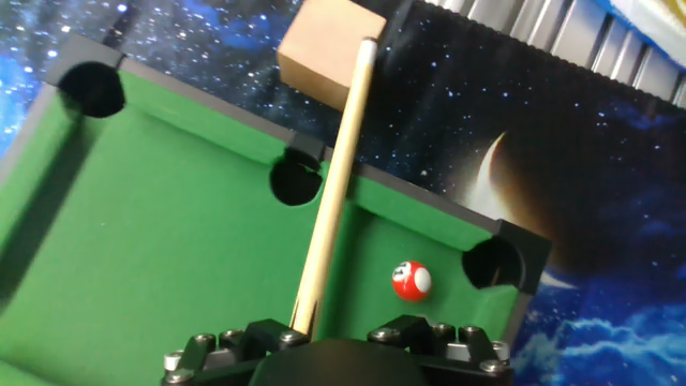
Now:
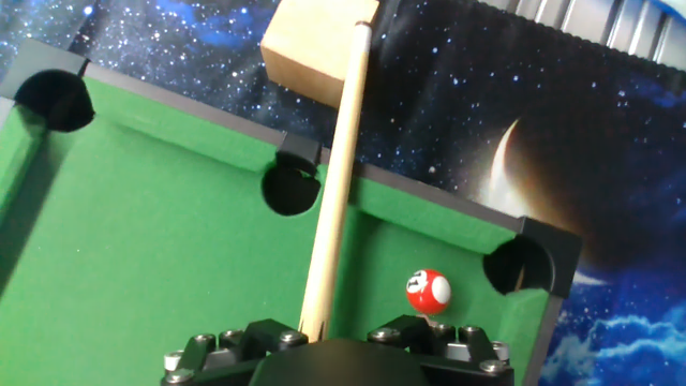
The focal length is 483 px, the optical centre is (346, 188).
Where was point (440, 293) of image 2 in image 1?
[421, 283]
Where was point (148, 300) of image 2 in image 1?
[163, 272]
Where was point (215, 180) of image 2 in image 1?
[229, 170]
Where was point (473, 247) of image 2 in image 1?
[454, 244]
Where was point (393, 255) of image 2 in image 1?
[383, 247]
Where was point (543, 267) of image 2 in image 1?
[515, 266]
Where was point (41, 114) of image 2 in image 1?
[78, 100]
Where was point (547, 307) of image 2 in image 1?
[516, 302]
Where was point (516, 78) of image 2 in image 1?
[505, 94]
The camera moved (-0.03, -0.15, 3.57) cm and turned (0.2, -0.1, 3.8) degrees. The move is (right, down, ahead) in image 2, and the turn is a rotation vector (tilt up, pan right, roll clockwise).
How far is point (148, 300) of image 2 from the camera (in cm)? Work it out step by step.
Same point in image 1: (163, 272)
Lens distortion: small
With the camera's turn undone = (163, 272) rotated by (-0.2, 0.1, -3.8) degrees = (170, 286)
Disparity in x = 170 − 148 = 22 px
Pixels from centre = 170 − 346 = -176 px
Depth = (focal length × move right − pixels from centre × move ahead) ÷ disparity = (483 × (-0.03) − (-176) × 3.57) ÷ 22 = (-14.49 − (-628.32)) ÷ 22 = 613.83 ÷ 22 = 27.9 cm
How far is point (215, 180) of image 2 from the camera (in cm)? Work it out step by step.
Same point in image 1: (229, 170)
Lens distortion: small
With the camera's turn undone = (229, 170) rotated by (-0.2, 0.1, -3.8) degrees = (229, 179)
Disparity in x = 229 − 215 = 14 px
Pixels from centre = 229 − 346 = -117 px
Depth = (focal length × move right − pixels from centre × move ahead) ÷ disparity = (483 × (-0.03) − (-117) × 3.57) ÷ 14 = (-14.49 − (-417.69)) ÷ 14 = 403.2 ÷ 14 = 28.8 cm
